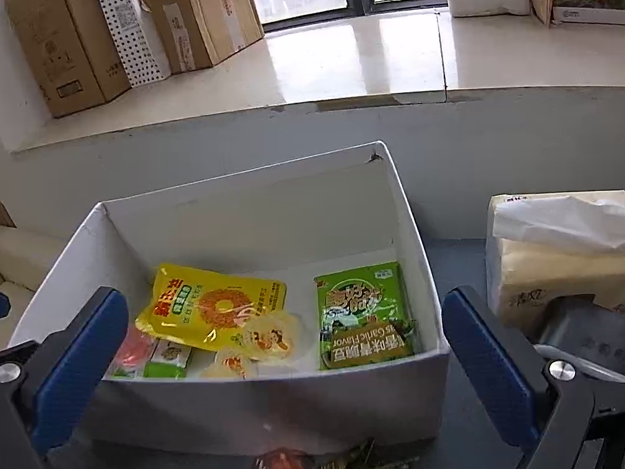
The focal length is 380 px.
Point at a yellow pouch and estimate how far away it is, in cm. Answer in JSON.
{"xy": [211, 305], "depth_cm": 32.8}
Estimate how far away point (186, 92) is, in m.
0.605
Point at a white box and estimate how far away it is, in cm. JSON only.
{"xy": [264, 404], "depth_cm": 16.4}
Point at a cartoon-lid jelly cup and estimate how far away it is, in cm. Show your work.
Location: (273, 336)
Opposite edges: (241, 334), (298, 338)
Apparent size = √((298 − 241)² + (338 − 334)²) = 57 px
Physical size ≈ 4.8 cm
Distance = focal length × physical size / apparent size = 380 × 4.8 / 57 = 32.0 cm
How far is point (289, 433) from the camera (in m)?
0.183
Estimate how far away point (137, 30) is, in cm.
75.6
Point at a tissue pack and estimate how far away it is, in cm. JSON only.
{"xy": [573, 260], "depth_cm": 19.2}
